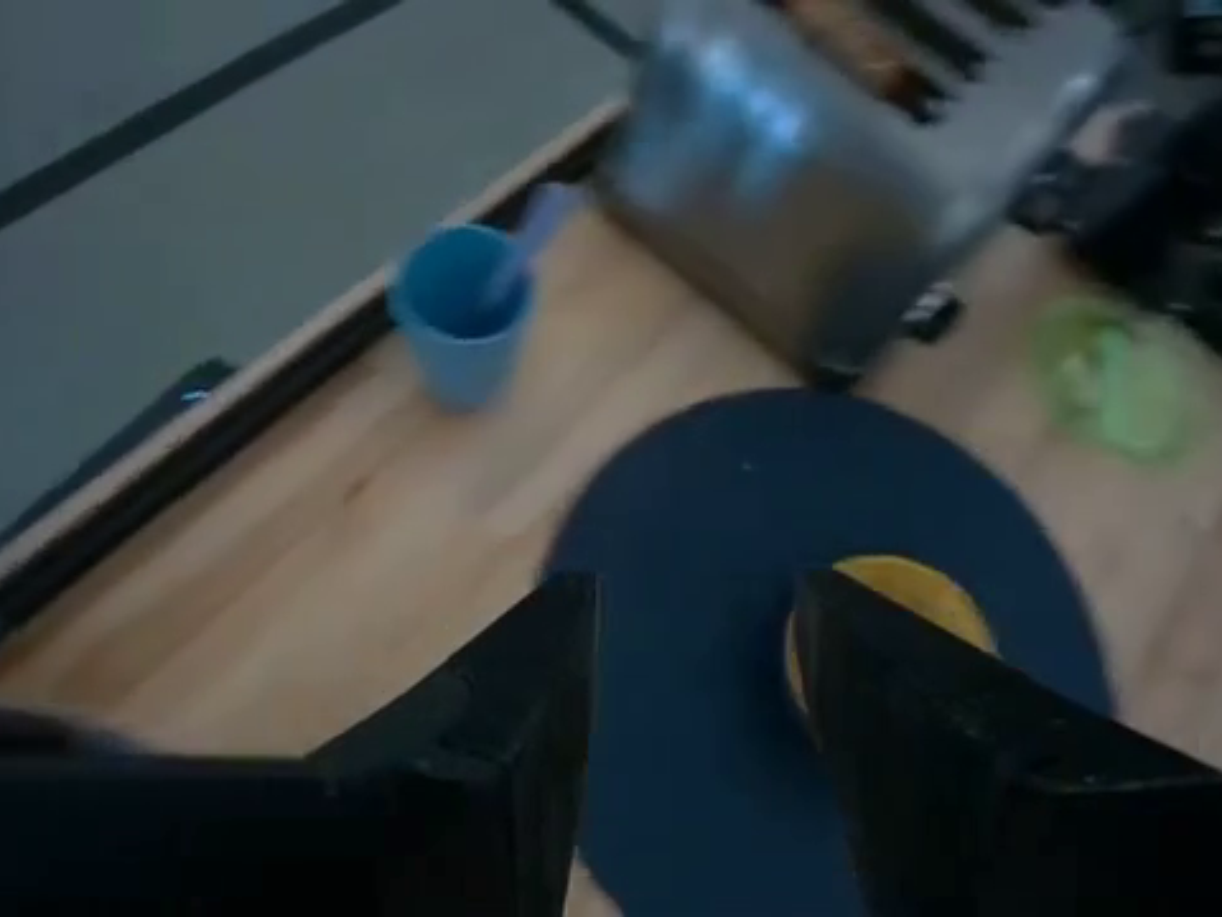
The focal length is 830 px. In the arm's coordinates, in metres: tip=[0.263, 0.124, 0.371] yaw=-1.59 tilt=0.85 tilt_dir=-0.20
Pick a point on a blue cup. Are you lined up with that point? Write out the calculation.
Blue cup: at (428, 291)
Where the gripper would land if lowered vertically: (518, 830)
Offset right in the picture: about -0.075 m
Offset up in the picture: about 0.281 m
Picture right, in the arm's axes = (cos(yaw), sin(yaw)) = (cos(-1.59), sin(-1.59)) = (-0.019, -1.000)
Picture up, in the arm's axes = (-sin(yaw), cos(yaw)) = (1.000, -0.019)
Move = offset right * picture right + offset up * picture up = -0.075 * (-0.019, -1.000) + 0.281 * (1.000, -0.019) = (0.282, 0.070) m
Target = tip + move = (0.263, 0.124) + (0.282, 0.070) = (0.545, 0.194) m
Length of the move = sqrt(0.282^2 + 0.070^2) = 0.291 m
Lined up (within 0.02 m)? 0.291 >= 0.02, so no
